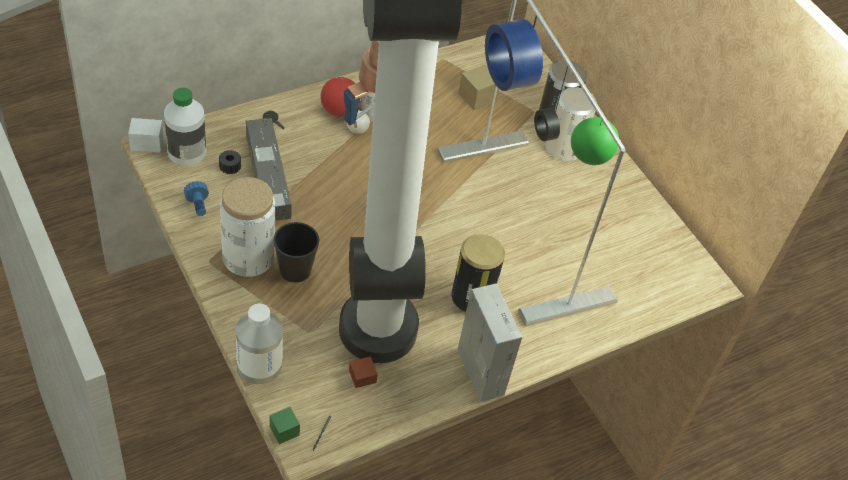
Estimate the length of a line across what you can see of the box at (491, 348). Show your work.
Real size: about 14.2 cm
Edges: (469, 297), (507, 384)
Size in pixels = sqrt((507 - 469)^2 + (384 - 297)^2) = 95 px
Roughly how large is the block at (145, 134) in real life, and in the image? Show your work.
Real size: about 5.7 cm
Edges: (128, 133), (163, 136)
Size in pixels = sqrt((163 - 128)^2 + (136 - 133)^2) = 35 px
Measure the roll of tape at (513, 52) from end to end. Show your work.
Real size: about 9.7 cm
Edges: (507, 22), (520, 87)
Size in pixels = sqrt((520 - 507)^2 + (87 - 22)^2) = 66 px
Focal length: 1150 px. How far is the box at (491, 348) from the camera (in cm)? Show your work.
Depth = focal length * real size / size in pixels = 1150 * 14.2 / 95 = 171.9 cm
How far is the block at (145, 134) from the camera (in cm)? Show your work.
Depth = focal length * real size / size in pixels = 1150 * 5.7 / 35 = 187.3 cm
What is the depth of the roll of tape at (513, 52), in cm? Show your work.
Depth = focal length * real size / size in pixels = 1150 * 9.7 / 66 = 169.0 cm
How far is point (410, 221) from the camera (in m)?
1.528
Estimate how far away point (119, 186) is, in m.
2.391
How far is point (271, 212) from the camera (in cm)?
169.6
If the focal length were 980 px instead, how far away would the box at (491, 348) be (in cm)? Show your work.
Depth = focal length * real size / size in pixels = 980 * 14.2 / 95 = 146.5 cm
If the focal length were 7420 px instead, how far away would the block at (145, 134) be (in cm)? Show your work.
Depth = focal length * real size / size in pixels = 7420 * 5.7 / 35 = 1208.4 cm
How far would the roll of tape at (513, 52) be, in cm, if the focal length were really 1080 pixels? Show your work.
Depth = focal length * real size / size in pixels = 1080 * 9.7 / 66 = 158.7 cm
